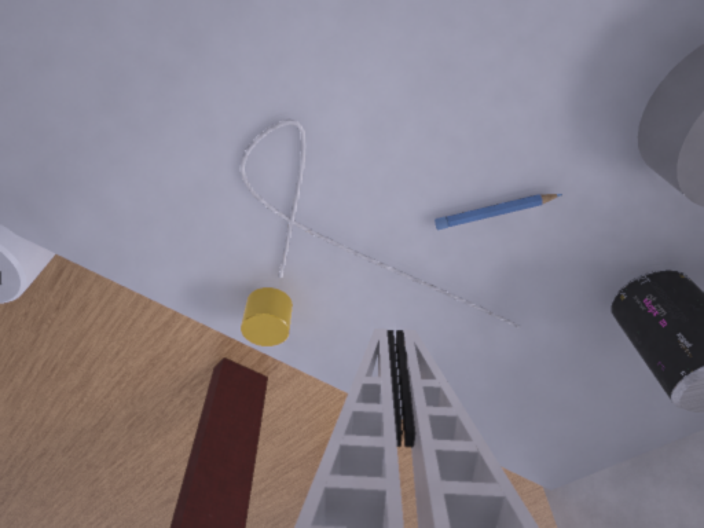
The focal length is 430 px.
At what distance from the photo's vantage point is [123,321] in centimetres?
177.6

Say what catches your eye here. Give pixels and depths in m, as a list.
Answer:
- pencil (494, 211): 0.348 m
- can (667, 332): 0.362 m
- cylinder (267, 316): 0.380 m

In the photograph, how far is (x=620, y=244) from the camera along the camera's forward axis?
0.385 meters

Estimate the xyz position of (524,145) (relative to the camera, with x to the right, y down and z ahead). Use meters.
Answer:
(0.131, -0.090, 0.322)

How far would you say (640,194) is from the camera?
0.352m

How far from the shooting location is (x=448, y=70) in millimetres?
287

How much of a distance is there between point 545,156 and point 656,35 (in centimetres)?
9.7

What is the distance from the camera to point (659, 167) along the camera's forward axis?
1.011 ft

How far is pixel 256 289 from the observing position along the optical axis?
0.408m

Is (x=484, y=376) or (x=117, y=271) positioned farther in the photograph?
(x=484, y=376)

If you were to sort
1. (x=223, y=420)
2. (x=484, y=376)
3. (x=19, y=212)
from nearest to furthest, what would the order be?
(x=19, y=212)
(x=484, y=376)
(x=223, y=420)

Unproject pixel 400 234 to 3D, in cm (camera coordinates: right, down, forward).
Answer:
(4.3, -2.6, 37.2)

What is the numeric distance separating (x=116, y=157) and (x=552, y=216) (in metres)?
0.353

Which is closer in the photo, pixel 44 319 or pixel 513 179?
pixel 513 179

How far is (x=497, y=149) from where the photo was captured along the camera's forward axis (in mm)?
324

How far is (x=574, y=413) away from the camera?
22.14 inches

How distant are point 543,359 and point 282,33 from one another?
427 millimetres

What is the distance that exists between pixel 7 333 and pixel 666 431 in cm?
225.3
